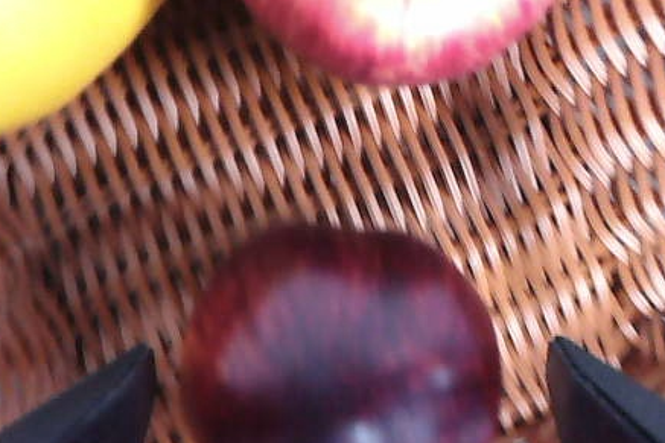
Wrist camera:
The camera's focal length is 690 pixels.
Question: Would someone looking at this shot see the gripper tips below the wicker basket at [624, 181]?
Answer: Yes.

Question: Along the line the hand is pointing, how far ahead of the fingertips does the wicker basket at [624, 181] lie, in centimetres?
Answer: 5.4 cm in the pointing direction.

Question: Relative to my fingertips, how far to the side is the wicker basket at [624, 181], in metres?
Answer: Estimate: 0.065 m to the right.

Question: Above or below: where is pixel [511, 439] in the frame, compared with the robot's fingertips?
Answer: Pixel [511, 439] appears below the robot's fingertips in the frame.

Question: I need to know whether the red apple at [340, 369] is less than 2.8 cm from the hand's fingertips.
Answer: Yes

